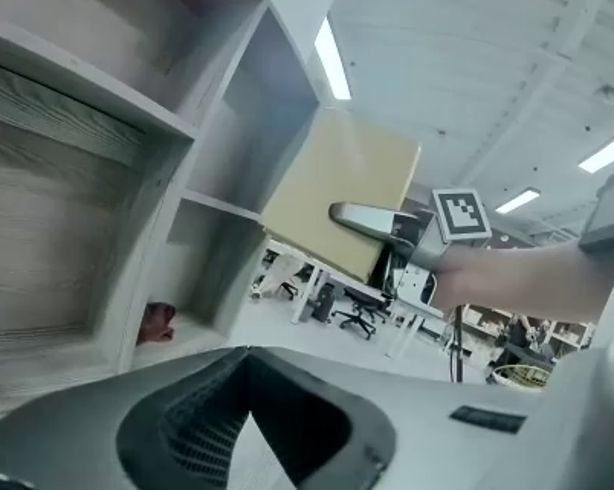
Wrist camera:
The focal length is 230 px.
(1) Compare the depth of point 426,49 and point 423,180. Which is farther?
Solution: point 423,180
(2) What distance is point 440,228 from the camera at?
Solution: 0.25 meters
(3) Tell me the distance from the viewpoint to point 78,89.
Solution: 0.12 meters
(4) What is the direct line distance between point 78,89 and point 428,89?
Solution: 3.14 meters
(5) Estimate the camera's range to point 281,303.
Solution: 3.16 meters
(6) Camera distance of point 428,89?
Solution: 2.25 meters
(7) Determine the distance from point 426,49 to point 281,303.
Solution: 3.37 meters
